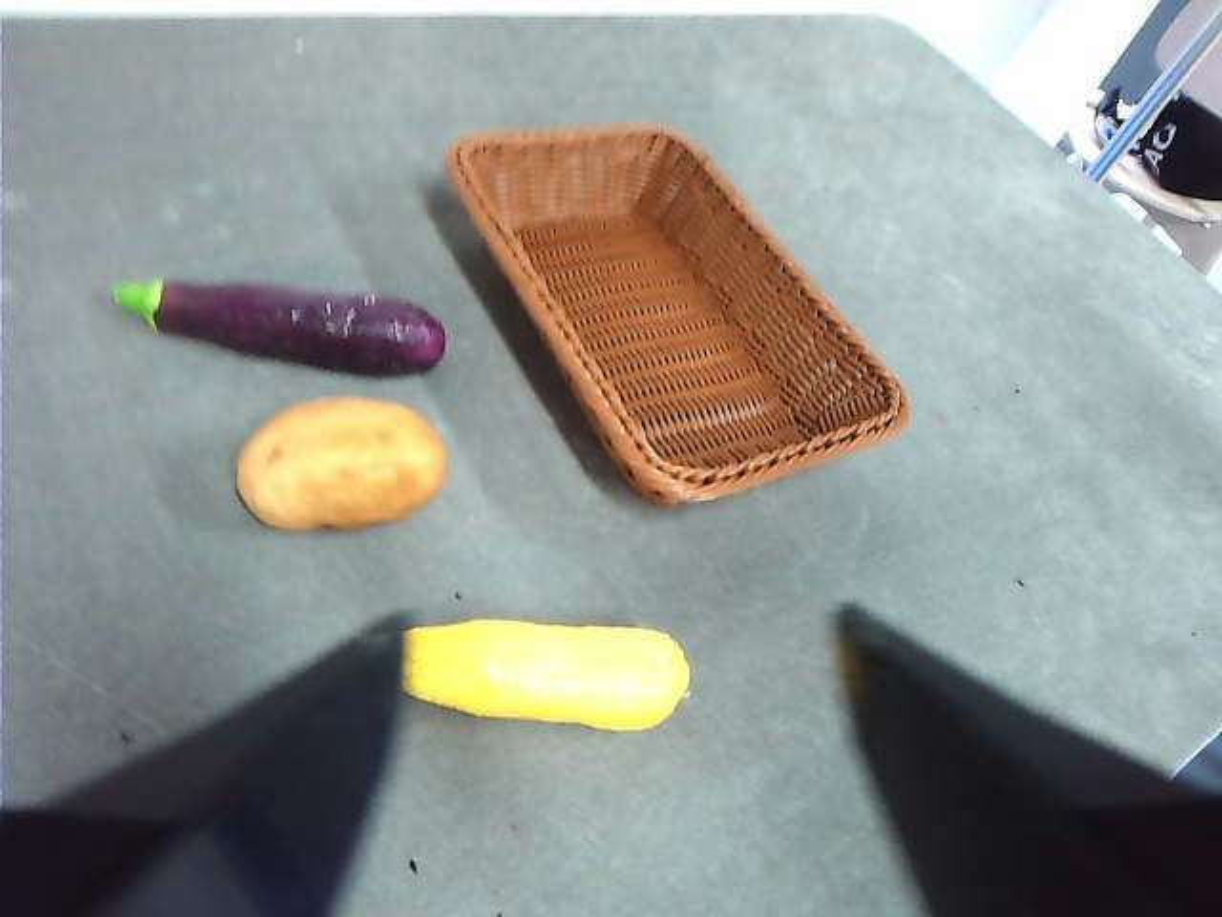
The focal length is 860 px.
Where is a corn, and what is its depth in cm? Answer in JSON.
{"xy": [548, 673], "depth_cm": 36.7}
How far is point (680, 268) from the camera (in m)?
0.628
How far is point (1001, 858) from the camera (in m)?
0.088
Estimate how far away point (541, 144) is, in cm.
57.6
